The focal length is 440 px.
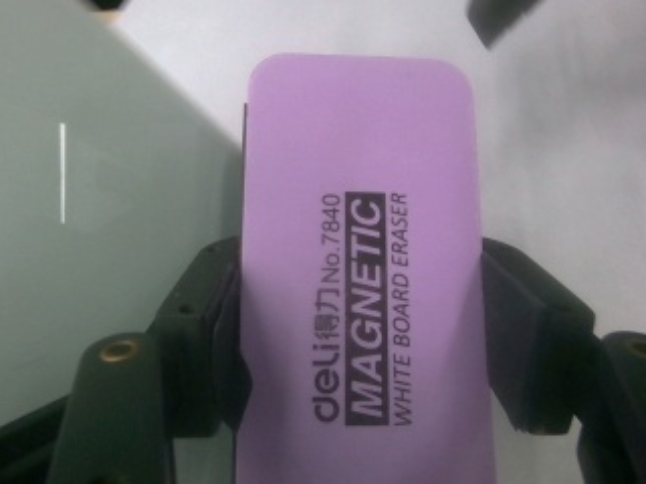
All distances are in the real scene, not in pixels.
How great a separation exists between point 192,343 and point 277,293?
0.02 meters

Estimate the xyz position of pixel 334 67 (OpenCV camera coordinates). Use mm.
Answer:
(2, -34, 86)

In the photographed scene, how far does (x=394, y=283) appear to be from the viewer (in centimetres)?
8.1

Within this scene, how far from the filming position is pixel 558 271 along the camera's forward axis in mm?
177

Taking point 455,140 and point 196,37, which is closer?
point 455,140

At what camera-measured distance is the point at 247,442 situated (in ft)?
0.25

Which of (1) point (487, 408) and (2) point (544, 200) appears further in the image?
(2) point (544, 200)

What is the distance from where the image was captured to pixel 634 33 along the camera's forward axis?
23.5 centimetres

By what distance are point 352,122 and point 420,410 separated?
0.180ft

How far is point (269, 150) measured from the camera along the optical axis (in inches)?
3.25

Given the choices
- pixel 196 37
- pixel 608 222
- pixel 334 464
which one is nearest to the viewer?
pixel 334 464

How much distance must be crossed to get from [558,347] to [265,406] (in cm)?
4.8

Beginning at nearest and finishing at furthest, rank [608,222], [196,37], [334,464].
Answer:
[334,464] < [608,222] < [196,37]

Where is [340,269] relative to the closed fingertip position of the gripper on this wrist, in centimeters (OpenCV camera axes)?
(-0.4, -0.3, -3.3)

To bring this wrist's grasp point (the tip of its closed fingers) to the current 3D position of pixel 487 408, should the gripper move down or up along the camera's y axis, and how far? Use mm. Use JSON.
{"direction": "down", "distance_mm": 23}

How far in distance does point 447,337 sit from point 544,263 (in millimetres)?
121

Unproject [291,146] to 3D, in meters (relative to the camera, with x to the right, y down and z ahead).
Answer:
(-0.006, -0.018, 0.083)

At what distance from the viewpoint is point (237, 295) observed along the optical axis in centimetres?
7.9

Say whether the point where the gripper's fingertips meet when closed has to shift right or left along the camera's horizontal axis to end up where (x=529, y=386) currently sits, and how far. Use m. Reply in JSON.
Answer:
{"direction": "right", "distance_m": 0.025}

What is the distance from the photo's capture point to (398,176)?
0.275ft

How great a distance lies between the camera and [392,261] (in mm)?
82

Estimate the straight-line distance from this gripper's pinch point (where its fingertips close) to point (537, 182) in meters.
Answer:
0.13

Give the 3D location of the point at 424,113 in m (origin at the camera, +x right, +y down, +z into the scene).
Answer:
(0.020, -0.025, 0.086)

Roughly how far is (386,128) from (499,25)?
0.14 meters

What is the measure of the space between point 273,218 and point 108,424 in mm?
43

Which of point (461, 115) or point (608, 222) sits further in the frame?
point (608, 222)

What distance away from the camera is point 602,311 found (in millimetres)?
165
